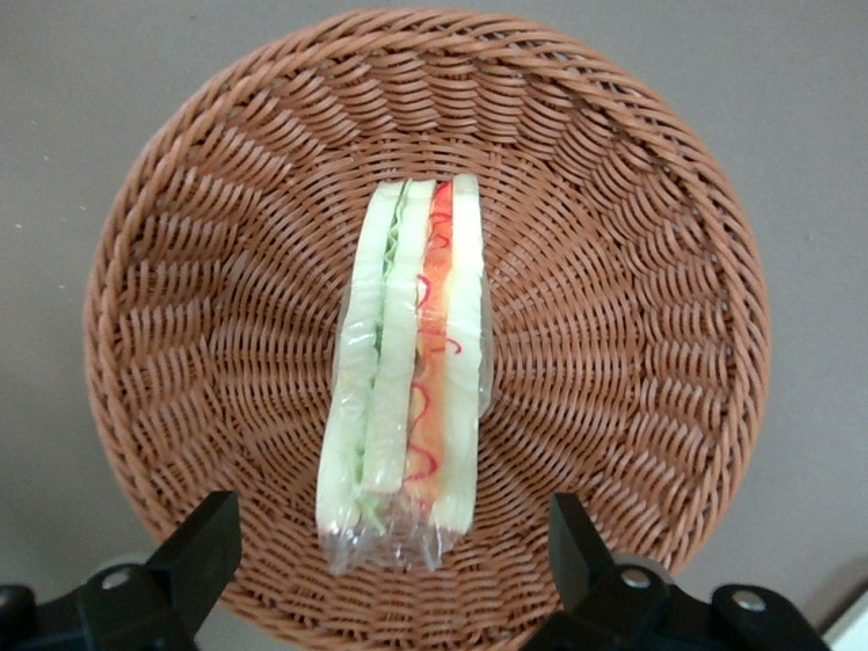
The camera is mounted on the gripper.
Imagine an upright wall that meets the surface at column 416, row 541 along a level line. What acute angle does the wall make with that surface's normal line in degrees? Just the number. 3
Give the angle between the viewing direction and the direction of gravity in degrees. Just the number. 10
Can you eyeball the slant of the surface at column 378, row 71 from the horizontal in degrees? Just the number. 63
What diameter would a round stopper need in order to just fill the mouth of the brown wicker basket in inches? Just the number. 11
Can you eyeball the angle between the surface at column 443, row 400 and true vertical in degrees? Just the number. 50
